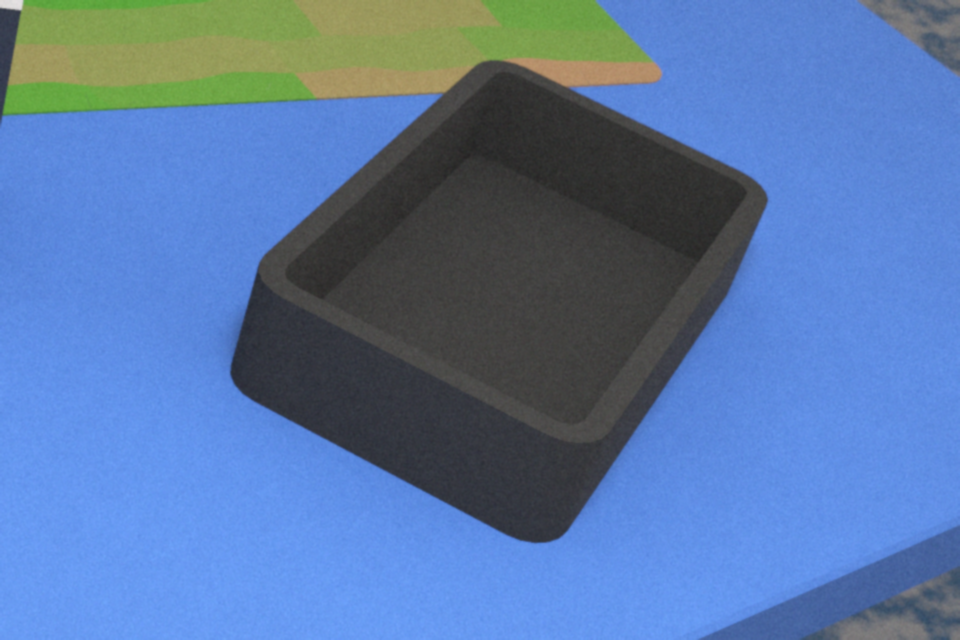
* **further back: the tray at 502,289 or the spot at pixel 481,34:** The spot at pixel 481,34.
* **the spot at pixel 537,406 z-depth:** 25.3 inches.
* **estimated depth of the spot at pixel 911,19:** 111.7 inches.
